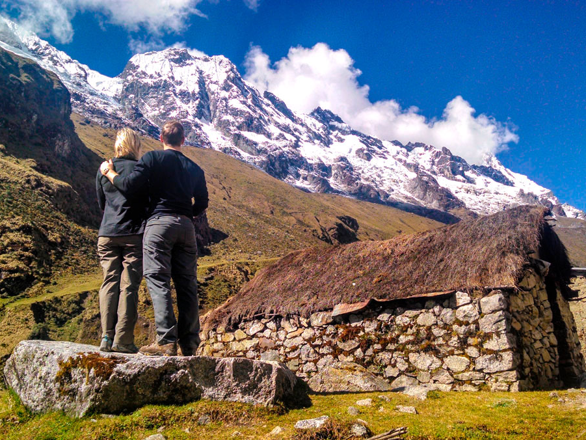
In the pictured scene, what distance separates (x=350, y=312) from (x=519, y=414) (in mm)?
4070

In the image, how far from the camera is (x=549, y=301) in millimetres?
9060

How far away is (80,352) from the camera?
3.74 metres

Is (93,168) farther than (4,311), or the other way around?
(93,168)

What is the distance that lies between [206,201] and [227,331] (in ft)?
18.5

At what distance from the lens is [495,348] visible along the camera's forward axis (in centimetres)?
669

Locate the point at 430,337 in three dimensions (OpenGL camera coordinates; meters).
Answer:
(2.52, -2.15, -7.39)

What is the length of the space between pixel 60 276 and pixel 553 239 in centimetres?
3290

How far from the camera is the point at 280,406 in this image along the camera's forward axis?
4073mm

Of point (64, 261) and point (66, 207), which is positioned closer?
point (64, 261)

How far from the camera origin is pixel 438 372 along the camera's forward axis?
282 inches

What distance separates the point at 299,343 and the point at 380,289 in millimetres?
2169

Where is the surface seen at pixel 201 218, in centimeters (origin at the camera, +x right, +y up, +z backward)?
(-1356, 23, -5938)

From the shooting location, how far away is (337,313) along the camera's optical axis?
330 inches

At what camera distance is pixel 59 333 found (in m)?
21.1

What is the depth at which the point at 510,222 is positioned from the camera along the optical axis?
8.64 meters

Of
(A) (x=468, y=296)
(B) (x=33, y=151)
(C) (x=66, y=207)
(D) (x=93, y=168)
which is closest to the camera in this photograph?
(A) (x=468, y=296)

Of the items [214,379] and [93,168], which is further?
[93,168]

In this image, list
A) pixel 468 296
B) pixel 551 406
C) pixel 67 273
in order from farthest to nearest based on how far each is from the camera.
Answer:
pixel 67 273
pixel 468 296
pixel 551 406

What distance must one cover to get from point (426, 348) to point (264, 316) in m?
3.76

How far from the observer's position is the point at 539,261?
27.6 ft

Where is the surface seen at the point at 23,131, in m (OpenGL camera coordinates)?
(-35.90, 11.74, -53.36)

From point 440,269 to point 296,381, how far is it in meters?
4.52
